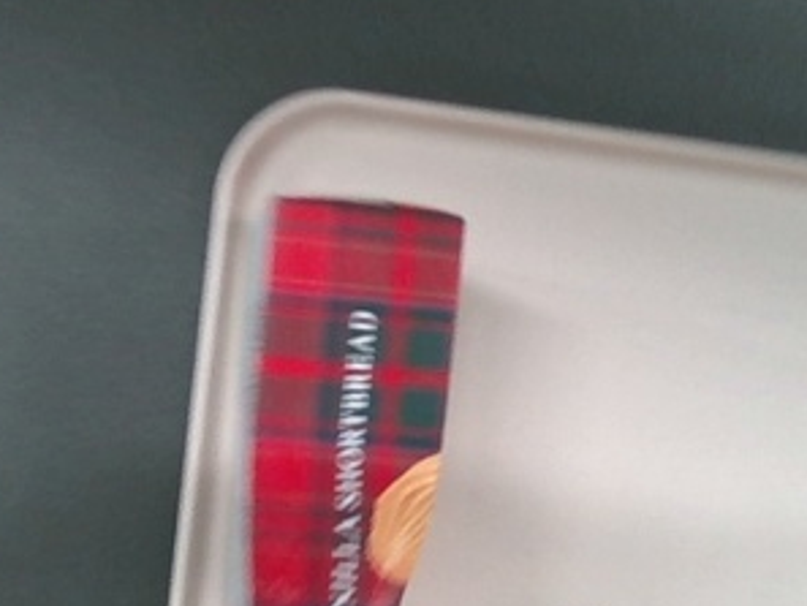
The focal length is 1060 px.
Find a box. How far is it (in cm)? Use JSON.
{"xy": [351, 506], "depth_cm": 21.4}
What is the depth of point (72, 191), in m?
0.306
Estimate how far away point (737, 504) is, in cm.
33.1
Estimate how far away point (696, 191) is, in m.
0.331
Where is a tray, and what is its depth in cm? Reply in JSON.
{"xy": [794, 436], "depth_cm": 33.4}
